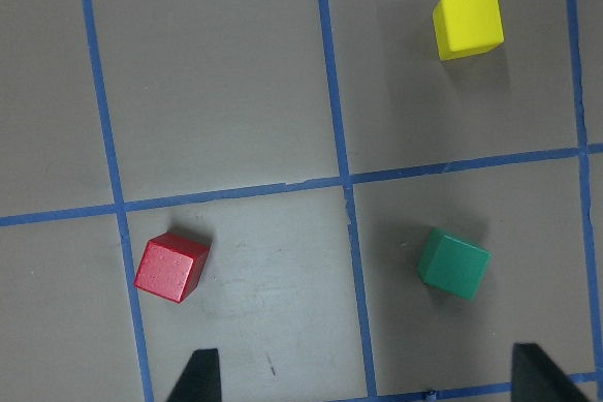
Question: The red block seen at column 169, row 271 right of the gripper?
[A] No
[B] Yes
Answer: A

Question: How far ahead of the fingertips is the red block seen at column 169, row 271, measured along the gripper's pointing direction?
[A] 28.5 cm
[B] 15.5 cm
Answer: A

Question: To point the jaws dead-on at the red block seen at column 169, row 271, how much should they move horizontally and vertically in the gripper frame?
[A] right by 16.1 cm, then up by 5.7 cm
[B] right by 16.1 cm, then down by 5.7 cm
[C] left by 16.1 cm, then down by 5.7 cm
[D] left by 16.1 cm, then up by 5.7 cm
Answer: C

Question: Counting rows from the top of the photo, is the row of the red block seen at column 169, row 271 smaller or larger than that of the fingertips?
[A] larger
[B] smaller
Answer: B

